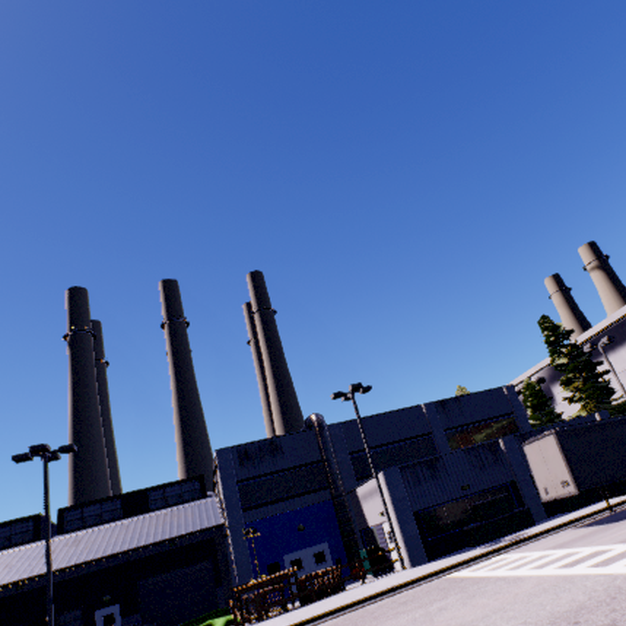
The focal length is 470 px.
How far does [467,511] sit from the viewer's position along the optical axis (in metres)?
24.9

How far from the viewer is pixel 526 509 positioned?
2419 centimetres

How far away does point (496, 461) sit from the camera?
26.5 meters

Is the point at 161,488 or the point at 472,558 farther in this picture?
the point at 161,488

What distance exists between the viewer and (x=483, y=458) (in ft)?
86.9

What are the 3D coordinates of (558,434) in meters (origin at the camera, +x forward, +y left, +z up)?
(19.60, -11.02, -5.55)

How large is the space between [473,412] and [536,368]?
29.2m

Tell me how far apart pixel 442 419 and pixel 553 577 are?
2452 cm

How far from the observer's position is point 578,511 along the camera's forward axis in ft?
77.1

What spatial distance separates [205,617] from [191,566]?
720 cm

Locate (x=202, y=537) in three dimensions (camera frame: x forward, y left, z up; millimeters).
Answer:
(35646, 8228, -17336)

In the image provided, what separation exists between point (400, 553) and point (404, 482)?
362 centimetres

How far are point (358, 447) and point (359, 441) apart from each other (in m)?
0.46

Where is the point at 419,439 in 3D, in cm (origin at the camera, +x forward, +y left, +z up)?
(3492, -835, -1006)

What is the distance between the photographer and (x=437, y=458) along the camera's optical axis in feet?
85.3

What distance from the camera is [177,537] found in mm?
30029

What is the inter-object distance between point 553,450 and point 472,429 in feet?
55.5

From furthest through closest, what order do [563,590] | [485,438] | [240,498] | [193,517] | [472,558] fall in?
[485,438], [193,517], [240,498], [472,558], [563,590]

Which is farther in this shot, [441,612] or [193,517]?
[193,517]

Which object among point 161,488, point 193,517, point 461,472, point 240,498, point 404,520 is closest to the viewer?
point 404,520

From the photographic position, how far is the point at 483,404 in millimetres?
37318

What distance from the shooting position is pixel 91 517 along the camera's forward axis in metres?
38.0

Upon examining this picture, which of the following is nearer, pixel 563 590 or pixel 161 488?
pixel 563 590
